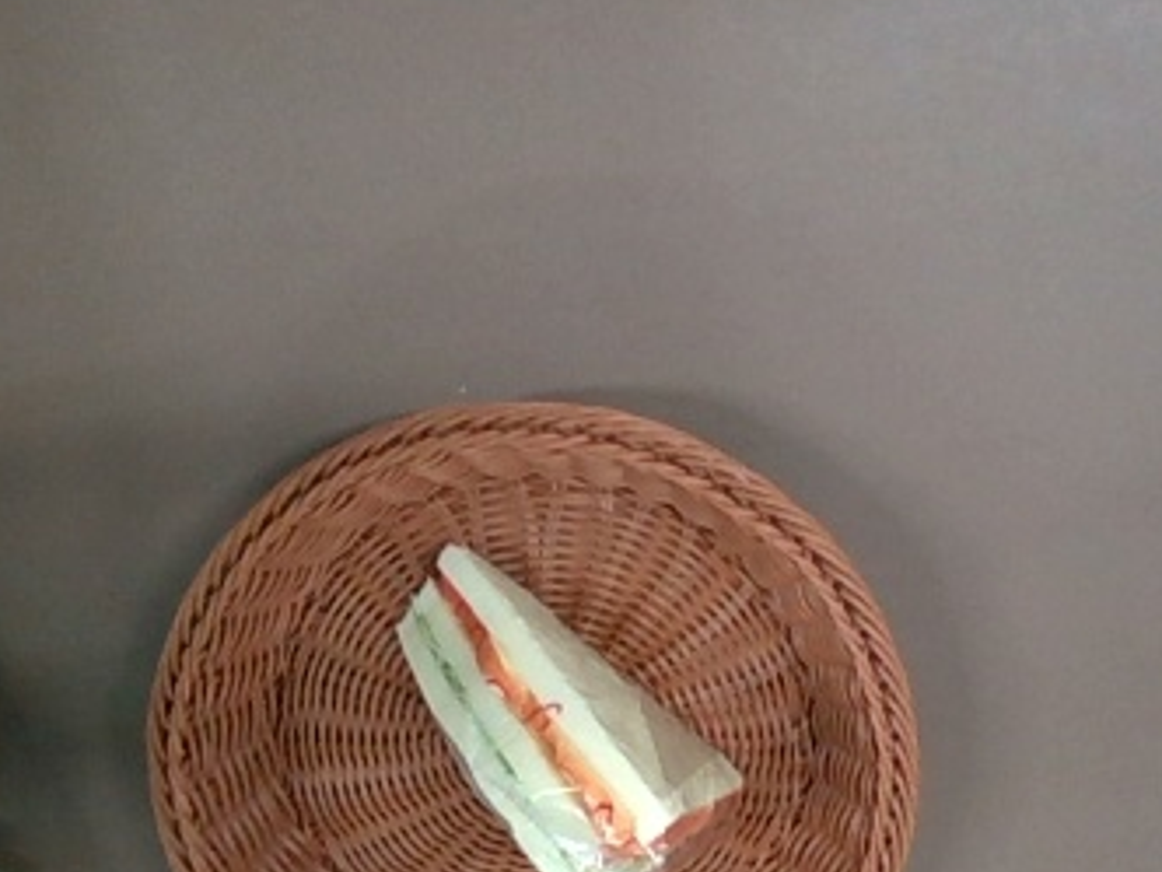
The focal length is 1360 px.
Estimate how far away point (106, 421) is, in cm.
54.3
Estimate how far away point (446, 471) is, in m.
0.516
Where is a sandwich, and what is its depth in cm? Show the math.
Pixel: (582, 761)
Edges: (479, 789), (602, 660)
Apparent size = sqrt((602 - 479)**2 + (789 - 660)**2) = 178 px
True size ~ 6.4 cm
Depth = focal length * true size / apparent size = 1360 * 6.4 / 178 = 48.9 cm
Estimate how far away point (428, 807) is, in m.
0.569
